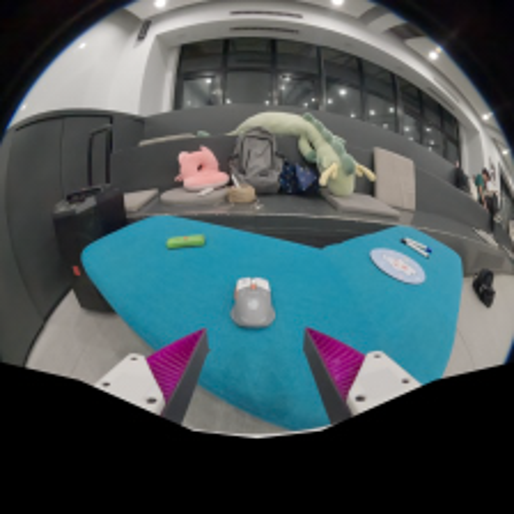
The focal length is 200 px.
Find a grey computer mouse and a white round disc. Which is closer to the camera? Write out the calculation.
Grey computer mouse: at (251, 301), depth ~ 30.5 cm
White round disc: at (398, 265), depth ~ 48.4 cm
Compare the depths: 30.5 < 48.4
Closer: grey computer mouse
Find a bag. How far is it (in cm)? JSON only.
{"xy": [260, 161], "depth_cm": 113.8}
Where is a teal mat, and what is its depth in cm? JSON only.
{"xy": [138, 287], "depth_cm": 37.7}
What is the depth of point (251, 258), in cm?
51.0
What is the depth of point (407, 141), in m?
1.58
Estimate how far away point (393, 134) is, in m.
1.57
